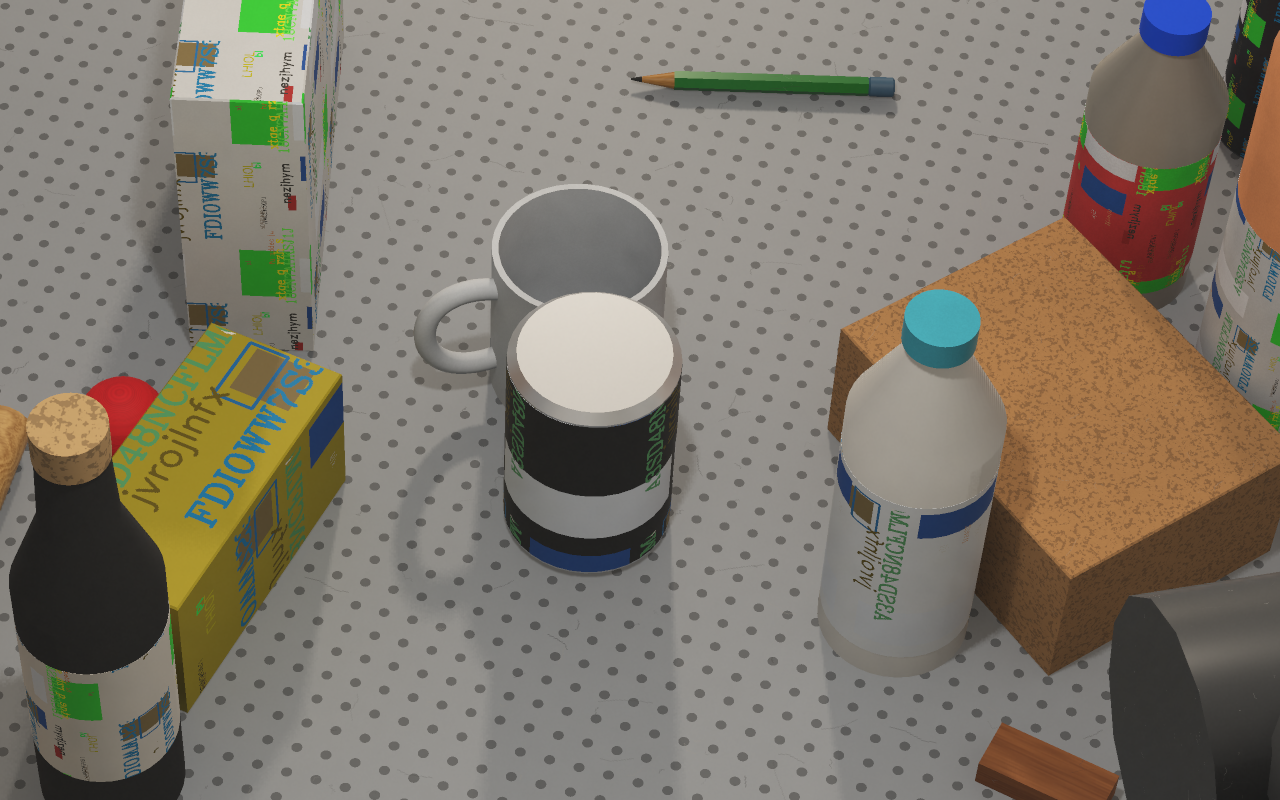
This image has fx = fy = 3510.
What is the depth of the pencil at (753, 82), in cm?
172.2
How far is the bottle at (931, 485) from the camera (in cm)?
142.2
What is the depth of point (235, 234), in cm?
155.1
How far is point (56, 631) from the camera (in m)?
1.34
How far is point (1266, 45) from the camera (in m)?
1.65
